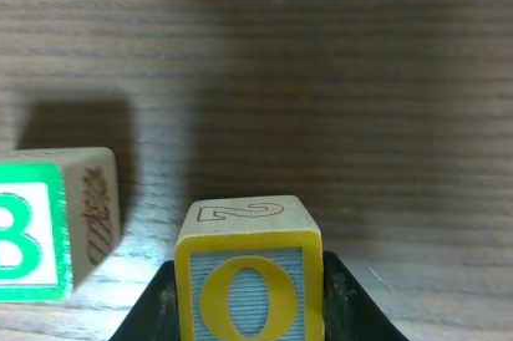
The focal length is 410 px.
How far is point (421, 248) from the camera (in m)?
0.111
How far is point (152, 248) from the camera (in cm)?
11.5
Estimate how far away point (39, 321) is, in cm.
12.0
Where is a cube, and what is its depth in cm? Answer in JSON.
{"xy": [248, 248], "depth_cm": 8.0}
